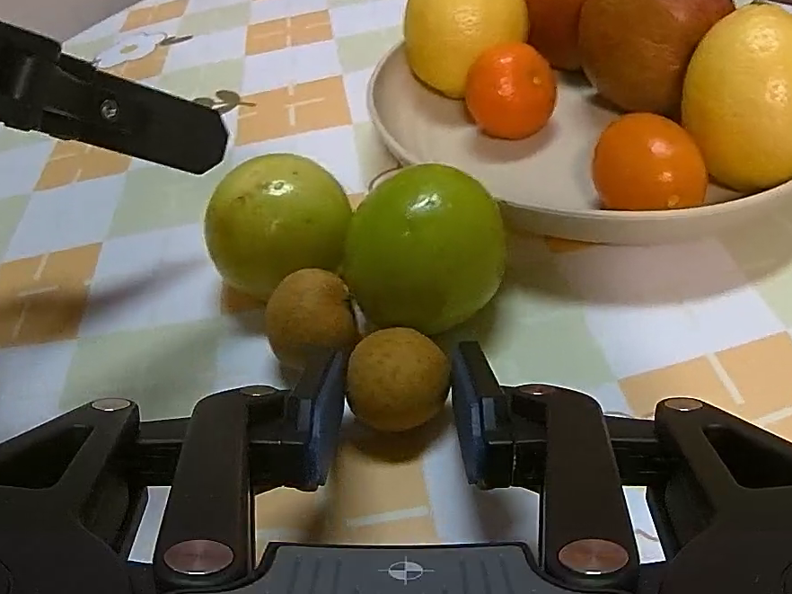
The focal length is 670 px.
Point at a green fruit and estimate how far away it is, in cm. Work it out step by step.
Location: (426, 254)
Opposite edges: (347, 236), (505, 260)
Size in pixels = sqrt((505 - 347)**2 + (260 - 236)**2) = 160 px
True size ~ 4.4 cm
Depth = focal length * true size / size in pixels = 670 * 4.4 / 160 = 18.4 cm
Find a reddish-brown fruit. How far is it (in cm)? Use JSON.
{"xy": [650, 11], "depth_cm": 22.9}
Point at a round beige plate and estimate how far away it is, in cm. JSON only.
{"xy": [541, 181], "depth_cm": 24.6}
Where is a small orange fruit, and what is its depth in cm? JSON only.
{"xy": [650, 164], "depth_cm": 19.5}
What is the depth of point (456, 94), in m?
0.290
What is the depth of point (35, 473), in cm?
7.2
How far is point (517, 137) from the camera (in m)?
0.262
